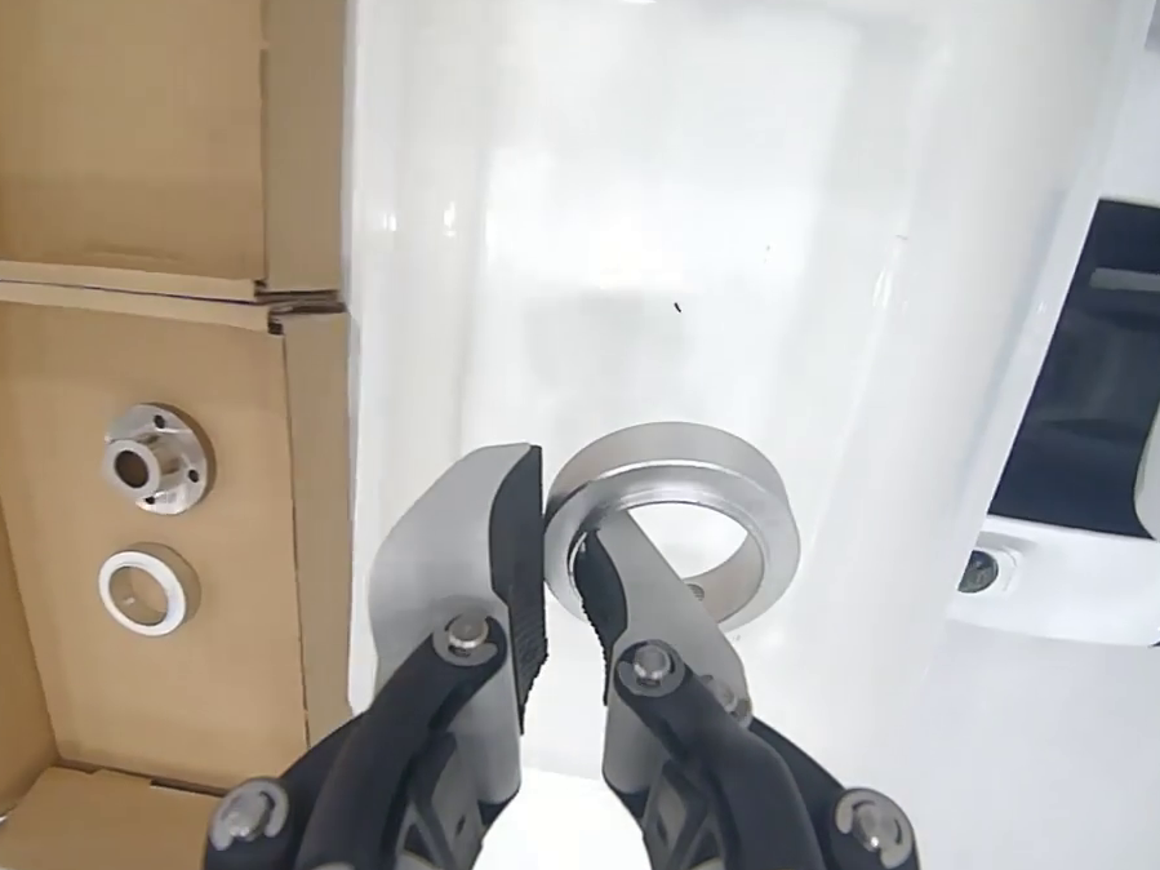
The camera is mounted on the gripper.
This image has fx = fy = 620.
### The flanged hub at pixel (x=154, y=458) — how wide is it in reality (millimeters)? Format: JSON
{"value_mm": 57}

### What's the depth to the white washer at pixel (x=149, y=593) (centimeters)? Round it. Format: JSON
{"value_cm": 34}

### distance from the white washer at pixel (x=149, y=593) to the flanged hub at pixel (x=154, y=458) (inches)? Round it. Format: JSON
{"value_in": 4}

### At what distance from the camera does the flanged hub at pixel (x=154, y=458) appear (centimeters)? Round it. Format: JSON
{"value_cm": 28}

